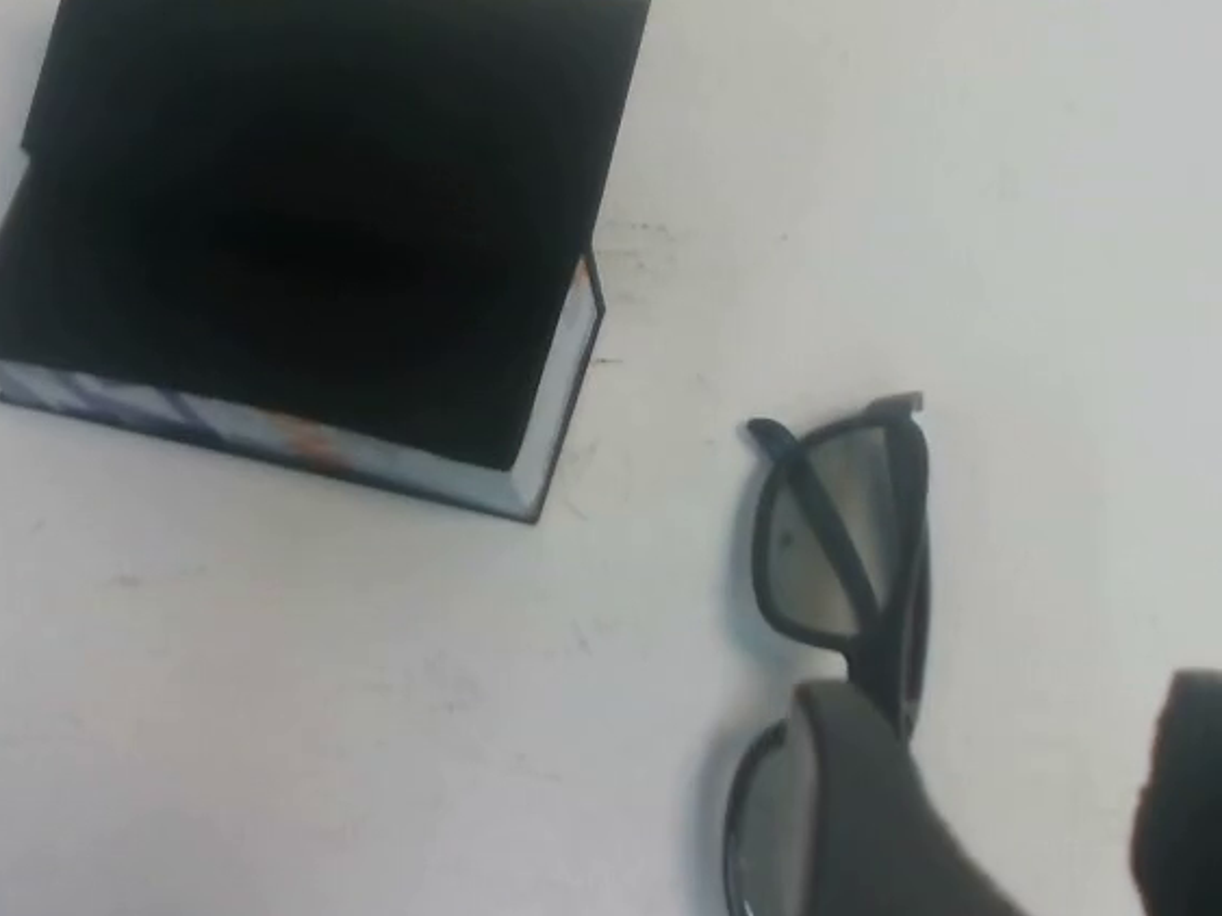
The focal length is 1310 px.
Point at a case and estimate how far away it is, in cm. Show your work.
Location: (300, 231)
Edge pixels: (26, 128), (593, 259)
Size in pixels = √((593 − 26)² + (259 − 128)²) = 582 px
Actual size ≈ 16.1 cm
Depth = focal length × actual size ÷ size in pixels = 1310 × 16.1 ÷ 582 = 36.2 cm
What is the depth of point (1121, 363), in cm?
33.9
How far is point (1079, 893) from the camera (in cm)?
30.1
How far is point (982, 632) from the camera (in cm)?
32.4
